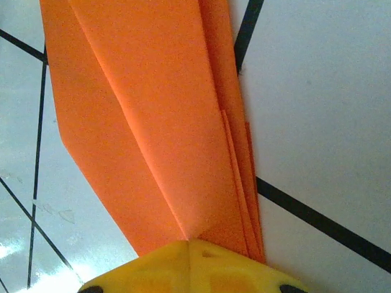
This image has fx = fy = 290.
Operator: Guess how far the paper seen at column 160, row 104 is from the lens. (in mm) Answer in JSON.
Robot: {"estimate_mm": 86}
Operator: Say whether the spot at column 374, row 110 is located less than 30 mm from the camera that shot this. Answer in JSON.
Robot: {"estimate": false}
Operator: Find which of the spot at column 104, row 262 and the spot at column 344, row 110 lies farther from the camera. Answer in JSON.
Robot: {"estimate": "spot at column 104, row 262"}
Operator: Give the depth of the spot at column 133, row 15 relative to the camera. (in mm) Answer in JSON.
Robot: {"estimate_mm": 87}
Operator: Between the paper seen at column 160, row 104 and the spot at column 344, row 110, what's the distance, in mm? Answer in JSON.
Robot: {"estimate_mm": 49}
